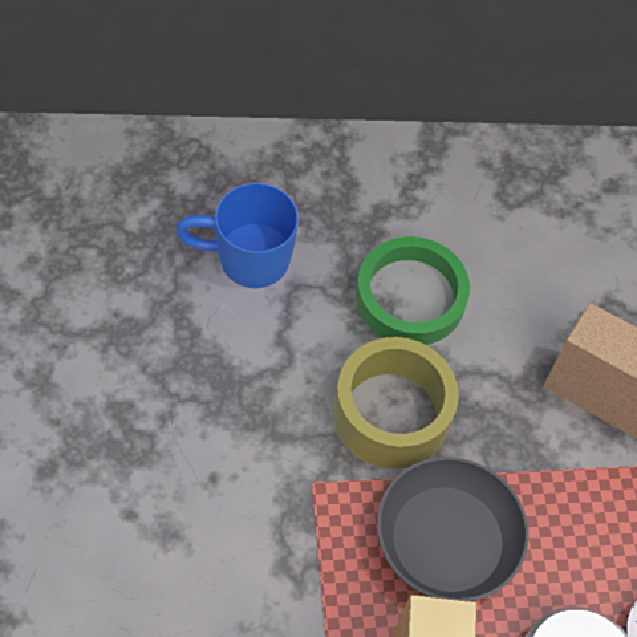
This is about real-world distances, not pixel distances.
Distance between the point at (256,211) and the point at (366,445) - 24.3 cm
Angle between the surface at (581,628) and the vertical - 90°
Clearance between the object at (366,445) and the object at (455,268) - 1.9 cm
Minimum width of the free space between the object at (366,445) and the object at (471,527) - 1.0 cm
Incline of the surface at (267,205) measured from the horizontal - 88°
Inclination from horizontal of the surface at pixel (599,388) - 90°
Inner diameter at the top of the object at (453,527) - 11.2 cm
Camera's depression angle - 61°
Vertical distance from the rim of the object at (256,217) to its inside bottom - 5.9 cm
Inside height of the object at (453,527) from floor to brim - 2.7 cm
